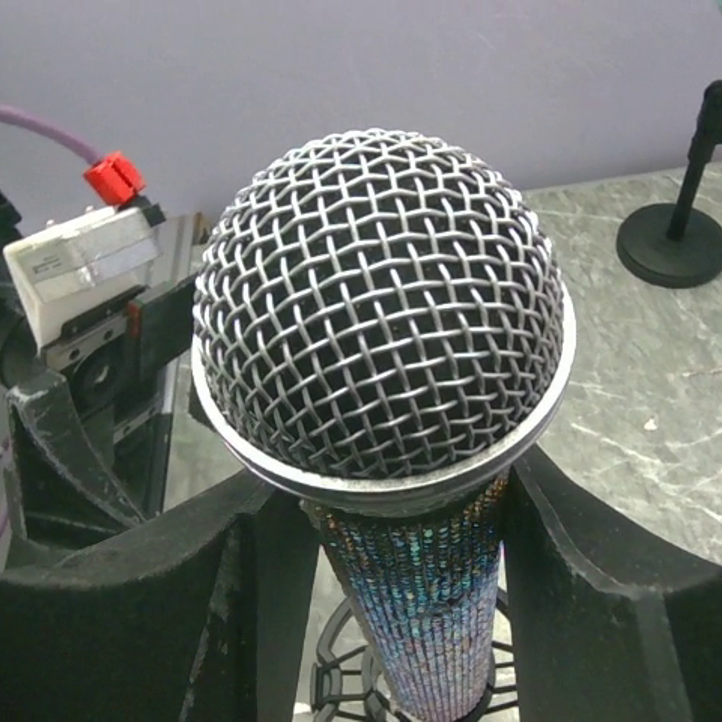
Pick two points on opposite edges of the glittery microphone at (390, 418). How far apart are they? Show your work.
True span ≈ 4.4 cm
Edge pixels: (194, 367), (520, 453)
Apparent span = √((520 - 194)² + (453 - 367)²) = 337 px
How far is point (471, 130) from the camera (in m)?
0.74
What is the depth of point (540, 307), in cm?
8.4
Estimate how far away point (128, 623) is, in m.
0.05
